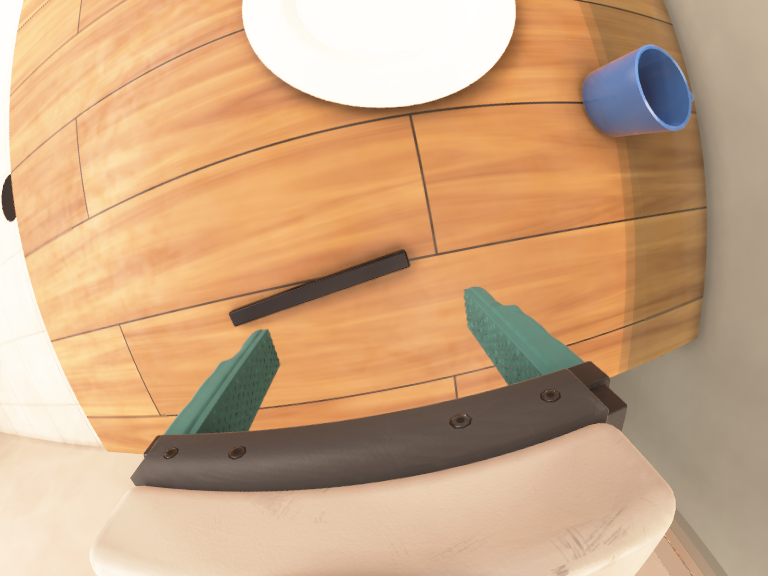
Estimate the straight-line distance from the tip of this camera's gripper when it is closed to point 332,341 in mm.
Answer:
147

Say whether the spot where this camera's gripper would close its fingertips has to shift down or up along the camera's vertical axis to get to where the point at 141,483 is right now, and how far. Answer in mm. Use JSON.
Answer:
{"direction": "down", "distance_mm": 24}

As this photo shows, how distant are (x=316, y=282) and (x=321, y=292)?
10 mm

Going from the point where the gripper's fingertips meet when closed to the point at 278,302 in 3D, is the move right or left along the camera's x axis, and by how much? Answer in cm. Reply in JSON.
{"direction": "left", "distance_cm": 8.8}

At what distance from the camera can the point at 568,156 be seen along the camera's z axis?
0.280 metres

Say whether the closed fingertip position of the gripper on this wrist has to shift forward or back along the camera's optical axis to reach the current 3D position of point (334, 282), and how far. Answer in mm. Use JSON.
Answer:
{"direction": "forward", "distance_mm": 110}

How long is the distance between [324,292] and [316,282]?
0.012 meters

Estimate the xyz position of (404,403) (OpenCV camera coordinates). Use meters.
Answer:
(0.022, 0.124, 0.344)

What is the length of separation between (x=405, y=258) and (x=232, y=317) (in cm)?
17.4

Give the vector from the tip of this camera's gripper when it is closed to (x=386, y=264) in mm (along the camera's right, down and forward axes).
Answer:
(11, -44, 108)

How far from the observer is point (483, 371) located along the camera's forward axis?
0.338 metres

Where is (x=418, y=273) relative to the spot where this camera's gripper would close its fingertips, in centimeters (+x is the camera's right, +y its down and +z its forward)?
(4.1, -3.6, 12.2)

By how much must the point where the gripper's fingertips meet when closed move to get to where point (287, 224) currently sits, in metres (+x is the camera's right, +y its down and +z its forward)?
(-0.078, -0.080, 0.106)

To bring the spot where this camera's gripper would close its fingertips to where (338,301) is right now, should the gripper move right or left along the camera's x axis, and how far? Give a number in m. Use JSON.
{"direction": "left", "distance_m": 0.034}

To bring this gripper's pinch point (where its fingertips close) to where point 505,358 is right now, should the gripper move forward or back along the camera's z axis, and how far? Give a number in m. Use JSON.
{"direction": "back", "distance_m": 0.060}

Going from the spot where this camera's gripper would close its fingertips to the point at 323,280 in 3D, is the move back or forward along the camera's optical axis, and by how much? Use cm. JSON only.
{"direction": "forward", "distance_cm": 11.0}

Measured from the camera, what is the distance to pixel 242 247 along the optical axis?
11.55 inches

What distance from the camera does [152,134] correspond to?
0.257 meters

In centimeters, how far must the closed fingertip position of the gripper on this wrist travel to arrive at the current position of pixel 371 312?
13.1

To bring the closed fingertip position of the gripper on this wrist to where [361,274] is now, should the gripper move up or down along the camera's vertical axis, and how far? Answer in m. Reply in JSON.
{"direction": "up", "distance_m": 0.035}
